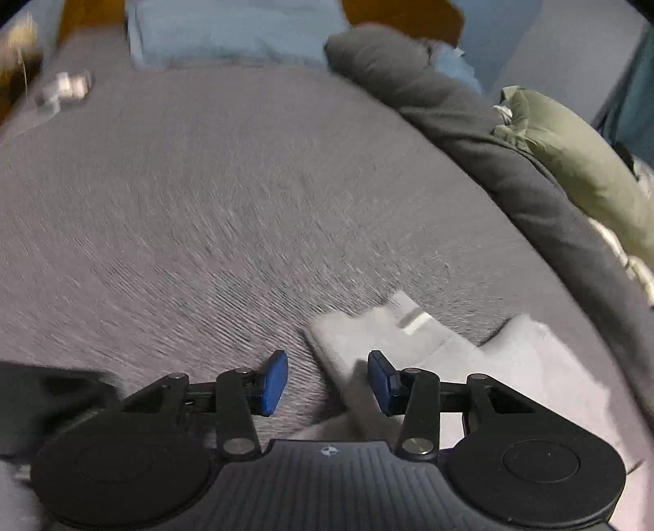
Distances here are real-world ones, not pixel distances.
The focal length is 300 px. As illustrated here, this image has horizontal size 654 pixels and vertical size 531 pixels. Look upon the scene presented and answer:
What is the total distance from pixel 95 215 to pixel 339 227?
23.8 centimetres

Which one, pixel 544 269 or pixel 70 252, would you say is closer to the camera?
pixel 70 252

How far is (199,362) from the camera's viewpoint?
177 millimetres

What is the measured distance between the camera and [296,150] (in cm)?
37.8

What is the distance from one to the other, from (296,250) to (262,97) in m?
0.381

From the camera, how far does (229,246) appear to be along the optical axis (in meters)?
0.242

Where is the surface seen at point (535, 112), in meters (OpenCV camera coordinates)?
(0.575, -0.485, 0.603)

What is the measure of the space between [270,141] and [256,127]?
44 millimetres

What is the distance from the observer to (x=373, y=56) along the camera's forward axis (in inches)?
27.44

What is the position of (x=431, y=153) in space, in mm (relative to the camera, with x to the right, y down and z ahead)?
(228, -296, 608)

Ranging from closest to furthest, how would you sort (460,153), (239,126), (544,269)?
(239,126) → (544,269) → (460,153)

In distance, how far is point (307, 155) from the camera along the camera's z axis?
381mm

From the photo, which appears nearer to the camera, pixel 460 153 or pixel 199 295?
pixel 199 295

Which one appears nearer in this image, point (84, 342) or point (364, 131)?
point (84, 342)

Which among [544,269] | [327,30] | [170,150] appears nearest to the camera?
[170,150]

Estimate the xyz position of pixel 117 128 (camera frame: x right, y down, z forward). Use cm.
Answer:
(-27.0, -20.2, 28.2)

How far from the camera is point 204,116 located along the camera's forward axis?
363 mm

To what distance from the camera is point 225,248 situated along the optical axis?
0.239 meters

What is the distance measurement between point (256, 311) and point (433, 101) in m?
0.739

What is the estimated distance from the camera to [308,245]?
0.911 ft

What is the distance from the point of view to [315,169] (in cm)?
36.4

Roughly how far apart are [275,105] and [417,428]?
0.544 m

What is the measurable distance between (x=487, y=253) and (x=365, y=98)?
0.556m
